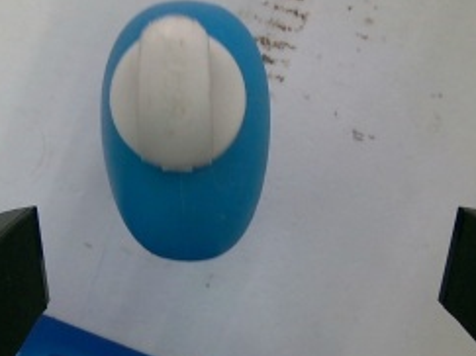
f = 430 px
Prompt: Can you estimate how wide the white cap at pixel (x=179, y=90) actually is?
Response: 1.2 inches.

